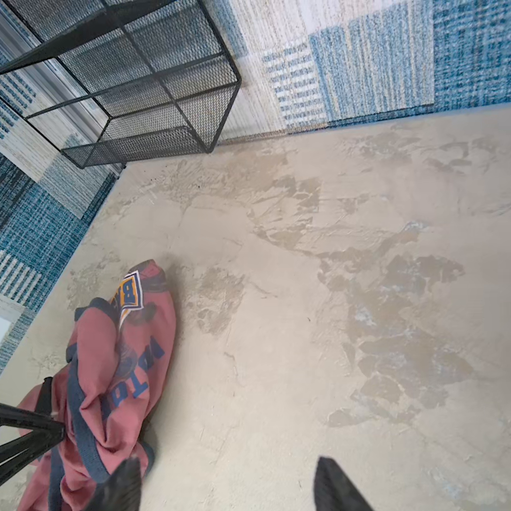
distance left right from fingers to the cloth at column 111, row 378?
11.4cm left
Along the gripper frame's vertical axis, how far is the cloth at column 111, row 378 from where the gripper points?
14.0cm down
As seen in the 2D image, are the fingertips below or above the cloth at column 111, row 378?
Below
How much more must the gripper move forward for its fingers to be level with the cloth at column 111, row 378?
Approx. 20.6cm
